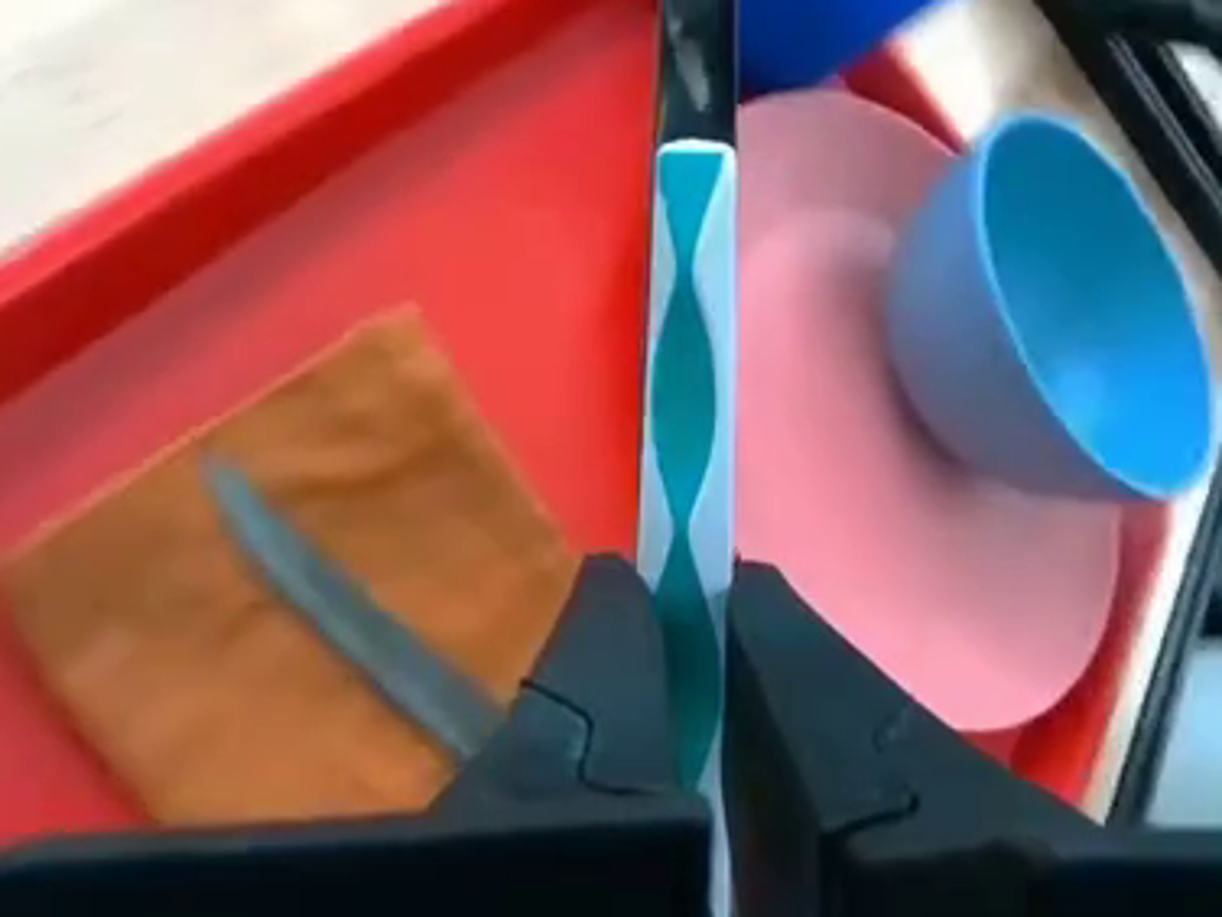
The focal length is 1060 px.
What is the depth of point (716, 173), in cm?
9.0
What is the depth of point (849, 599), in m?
0.362
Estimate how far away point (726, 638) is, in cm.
9.3
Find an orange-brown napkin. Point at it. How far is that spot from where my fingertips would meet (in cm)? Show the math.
Where the fingertips would meet: pixel (715, 623), depth ~ 11.0 cm
Orange-brown napkin: pixel (238, 723), depth ~ 24.2 cm
Forward = object depth - fingertip depth = 24.2 - 11.0 = 13.2 cm
Right of the fingertips ~ -9.8 cm
Down from the fingertips ~ 4.7 cm
Distance = sqrt(forward**2 + right**2 + down**2) = sqrt(13.2**2 + (-9.8)**2 + 4.7**2) = 17.1 cm
